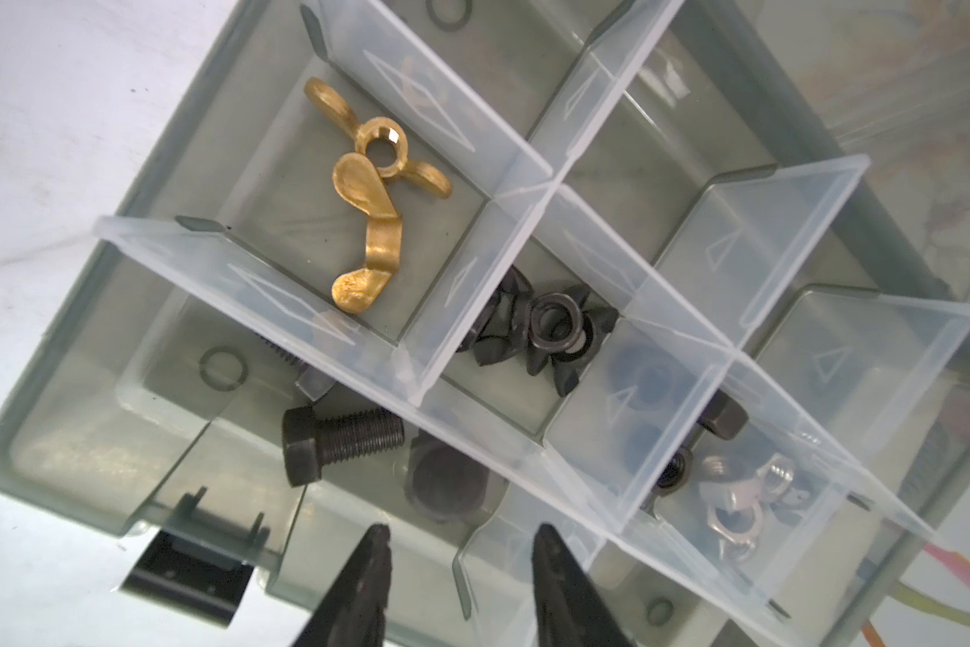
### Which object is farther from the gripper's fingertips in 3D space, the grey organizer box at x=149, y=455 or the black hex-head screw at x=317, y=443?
grey organizer box

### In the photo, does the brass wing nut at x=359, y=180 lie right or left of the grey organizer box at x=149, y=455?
right

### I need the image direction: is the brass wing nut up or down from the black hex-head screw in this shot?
up

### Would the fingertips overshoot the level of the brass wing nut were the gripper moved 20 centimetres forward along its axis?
Yes

